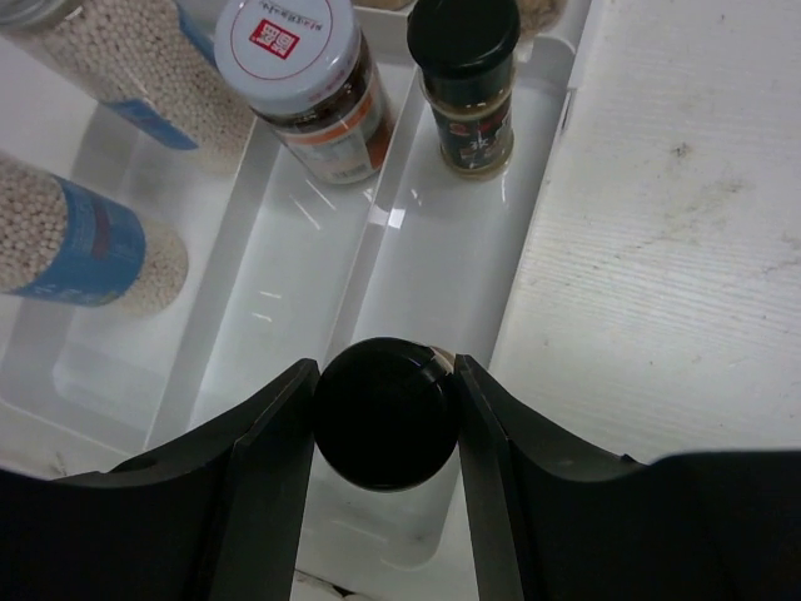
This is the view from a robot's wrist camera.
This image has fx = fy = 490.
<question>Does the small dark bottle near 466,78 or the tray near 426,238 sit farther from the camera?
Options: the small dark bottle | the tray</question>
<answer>the tray</answer>
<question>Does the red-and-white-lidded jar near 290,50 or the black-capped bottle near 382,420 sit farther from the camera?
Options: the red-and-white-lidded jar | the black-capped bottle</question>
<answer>the red-and-white-lidded jar</answer>
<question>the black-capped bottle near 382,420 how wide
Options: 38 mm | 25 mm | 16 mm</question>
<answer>38 mm</answer>
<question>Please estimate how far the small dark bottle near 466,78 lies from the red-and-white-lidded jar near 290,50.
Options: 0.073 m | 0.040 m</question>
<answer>0.073 m</answer>
